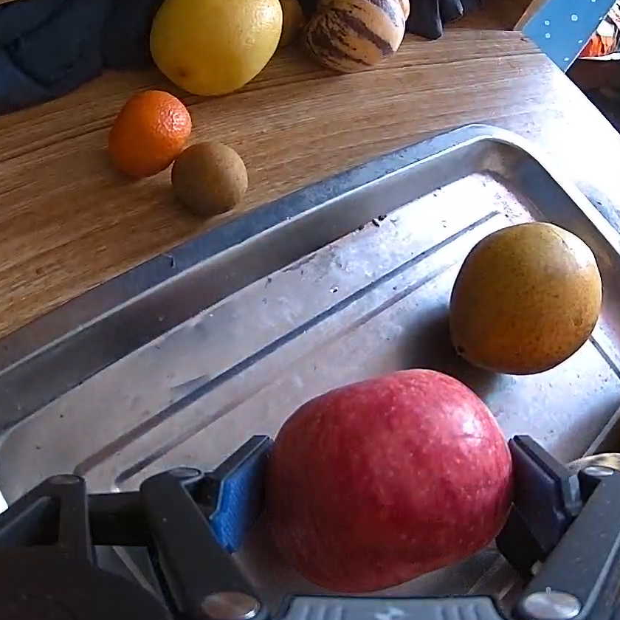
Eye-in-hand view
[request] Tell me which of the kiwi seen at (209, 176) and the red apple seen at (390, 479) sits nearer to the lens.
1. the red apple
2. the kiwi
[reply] 1.
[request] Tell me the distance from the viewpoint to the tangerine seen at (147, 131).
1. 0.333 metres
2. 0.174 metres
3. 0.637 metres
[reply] 2.
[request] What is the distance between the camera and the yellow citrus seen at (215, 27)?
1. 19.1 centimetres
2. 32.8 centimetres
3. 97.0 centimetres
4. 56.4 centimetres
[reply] 1.
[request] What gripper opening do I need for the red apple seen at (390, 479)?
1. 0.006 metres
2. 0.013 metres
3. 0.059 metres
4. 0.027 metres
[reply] 3.
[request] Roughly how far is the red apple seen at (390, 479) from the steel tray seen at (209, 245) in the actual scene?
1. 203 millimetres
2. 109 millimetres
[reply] 2.
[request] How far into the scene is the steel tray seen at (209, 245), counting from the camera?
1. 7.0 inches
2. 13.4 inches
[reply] 1.
